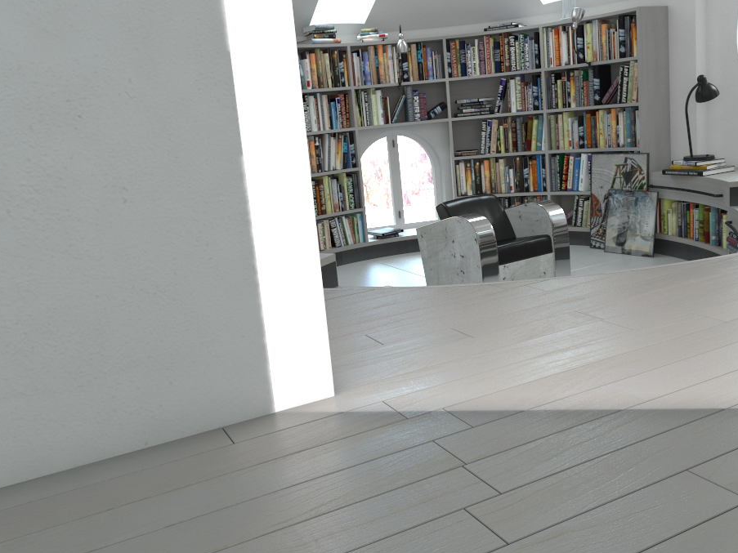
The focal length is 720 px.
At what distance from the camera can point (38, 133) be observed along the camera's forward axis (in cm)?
147

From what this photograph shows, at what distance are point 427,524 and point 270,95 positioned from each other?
100 cm

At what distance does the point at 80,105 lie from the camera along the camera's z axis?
4.92 ft

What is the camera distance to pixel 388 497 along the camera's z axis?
1.36 m

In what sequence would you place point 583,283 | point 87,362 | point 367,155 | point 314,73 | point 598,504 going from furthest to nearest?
point 367,155
point 314,73
point 583,283
point 87,362
point 598,504

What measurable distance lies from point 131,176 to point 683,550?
1.26 meters

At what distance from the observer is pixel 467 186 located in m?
7.10

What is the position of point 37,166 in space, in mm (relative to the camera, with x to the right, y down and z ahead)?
(-678, -226, 1483)

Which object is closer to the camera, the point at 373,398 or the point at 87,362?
the point at 87,362

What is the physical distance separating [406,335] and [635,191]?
14.7ft

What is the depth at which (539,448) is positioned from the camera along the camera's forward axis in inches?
58.6

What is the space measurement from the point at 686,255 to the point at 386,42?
3.28 meters

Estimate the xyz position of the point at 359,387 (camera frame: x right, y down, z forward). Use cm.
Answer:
(-3, 29, 191)

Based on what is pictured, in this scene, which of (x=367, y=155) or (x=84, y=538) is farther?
(x=367, y=155)

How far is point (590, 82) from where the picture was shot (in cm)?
638

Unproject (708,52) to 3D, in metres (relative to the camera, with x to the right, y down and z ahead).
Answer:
(2.79, -1.84, 5.85)

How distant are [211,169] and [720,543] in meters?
1.22

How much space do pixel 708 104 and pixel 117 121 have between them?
5.66 meters

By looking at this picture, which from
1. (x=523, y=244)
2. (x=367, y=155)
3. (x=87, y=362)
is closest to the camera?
(x=87, y=362)

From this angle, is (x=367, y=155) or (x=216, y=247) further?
(x=367, y=155)

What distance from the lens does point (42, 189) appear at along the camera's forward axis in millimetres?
1493

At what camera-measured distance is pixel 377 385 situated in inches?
75.3

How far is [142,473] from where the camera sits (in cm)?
155
